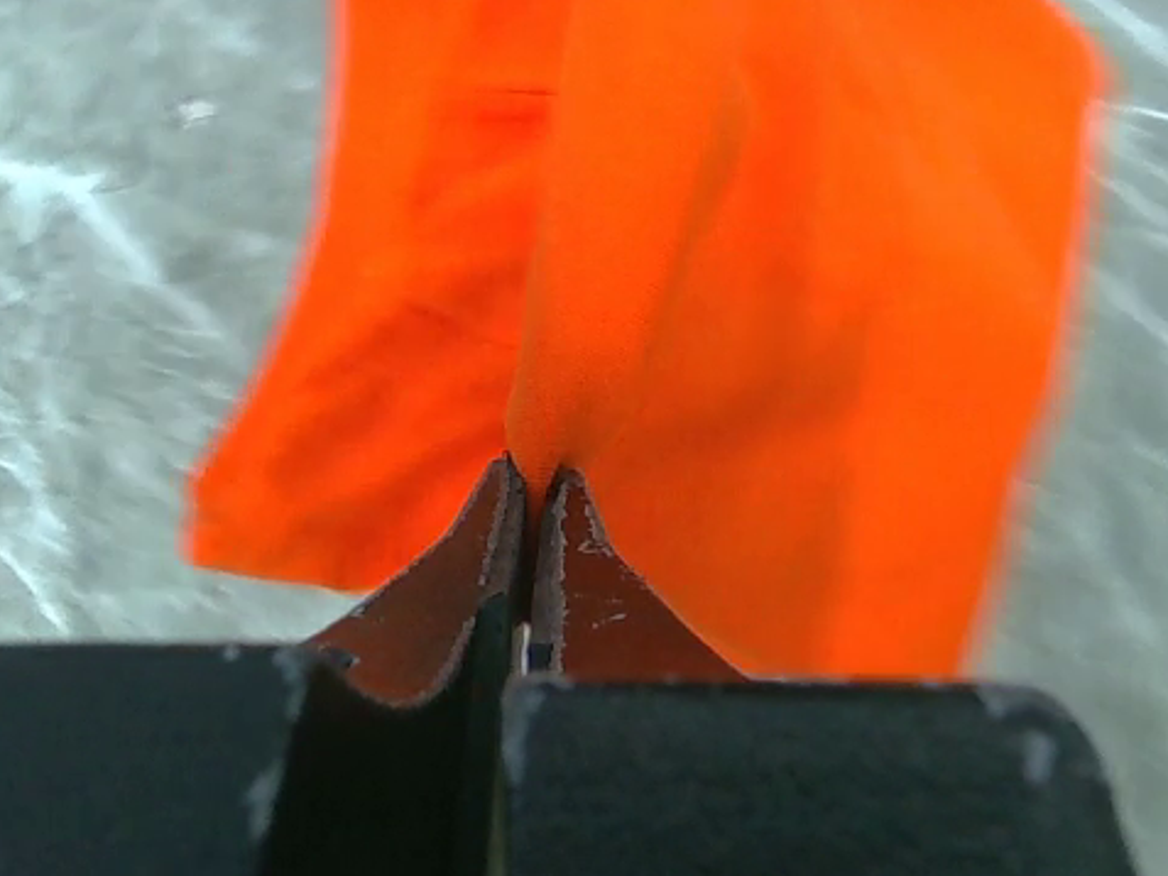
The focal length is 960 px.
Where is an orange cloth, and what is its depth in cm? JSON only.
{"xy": [821, 356], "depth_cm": 27.8}
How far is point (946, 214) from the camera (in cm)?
29.0
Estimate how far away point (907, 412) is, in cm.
28.1
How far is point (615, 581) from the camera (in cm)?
9.7
